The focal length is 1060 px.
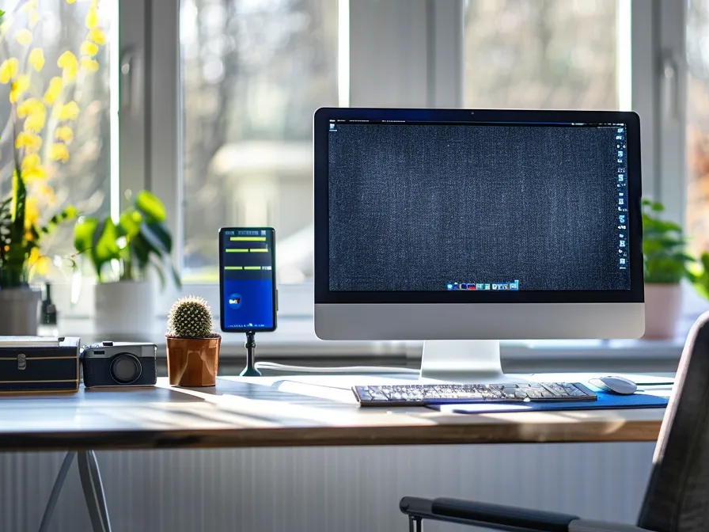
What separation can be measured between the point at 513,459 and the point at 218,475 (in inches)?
27.2

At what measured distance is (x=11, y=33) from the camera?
272 centimetres

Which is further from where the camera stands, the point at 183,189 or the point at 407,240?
the point at 183,189

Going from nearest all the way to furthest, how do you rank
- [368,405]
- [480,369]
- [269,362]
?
1. [368,405]
2. [480,369]
3. [269,362]

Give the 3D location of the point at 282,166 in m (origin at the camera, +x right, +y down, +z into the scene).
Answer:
(-0.18, -0.25, 2.72)

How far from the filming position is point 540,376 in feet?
6.44

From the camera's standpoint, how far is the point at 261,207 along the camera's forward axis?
8.96ft

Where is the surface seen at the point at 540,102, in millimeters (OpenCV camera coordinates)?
(486, -429, 2742)

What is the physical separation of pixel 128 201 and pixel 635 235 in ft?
4.52

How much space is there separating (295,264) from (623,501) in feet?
3.31

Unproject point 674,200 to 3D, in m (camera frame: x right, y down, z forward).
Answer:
(0.84, -0.17, 2.73)

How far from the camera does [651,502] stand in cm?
108

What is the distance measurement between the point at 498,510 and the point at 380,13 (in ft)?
5.57

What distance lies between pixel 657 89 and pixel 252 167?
42.0 inches

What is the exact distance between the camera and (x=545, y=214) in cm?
182

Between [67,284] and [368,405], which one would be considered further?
[67,284]

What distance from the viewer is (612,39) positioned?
2745 mm

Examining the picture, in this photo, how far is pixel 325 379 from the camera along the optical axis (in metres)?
1.95

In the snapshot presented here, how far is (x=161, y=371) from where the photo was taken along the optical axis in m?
2.46

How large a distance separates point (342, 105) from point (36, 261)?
830 millimetres

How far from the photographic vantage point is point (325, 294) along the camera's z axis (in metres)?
1.81

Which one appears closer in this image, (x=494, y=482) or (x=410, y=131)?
(x=410, y=131)

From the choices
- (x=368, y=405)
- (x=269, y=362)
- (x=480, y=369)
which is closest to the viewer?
(x=368, y=405)
